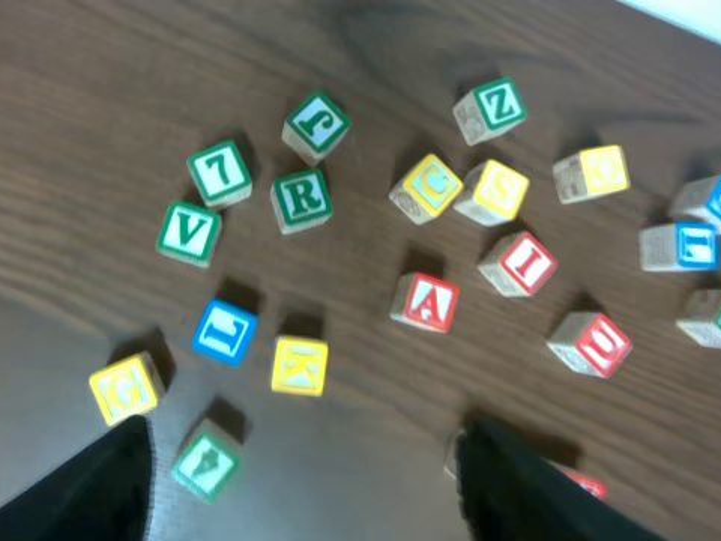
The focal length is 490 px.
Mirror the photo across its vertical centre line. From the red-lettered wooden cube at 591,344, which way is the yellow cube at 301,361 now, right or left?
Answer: right
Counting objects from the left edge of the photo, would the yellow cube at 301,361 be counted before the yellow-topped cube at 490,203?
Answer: yes
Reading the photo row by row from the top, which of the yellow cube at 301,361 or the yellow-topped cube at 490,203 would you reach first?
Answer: the yellow-topped cube
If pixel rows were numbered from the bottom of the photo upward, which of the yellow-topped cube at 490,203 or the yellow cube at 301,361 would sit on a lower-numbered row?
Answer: the yellow cube
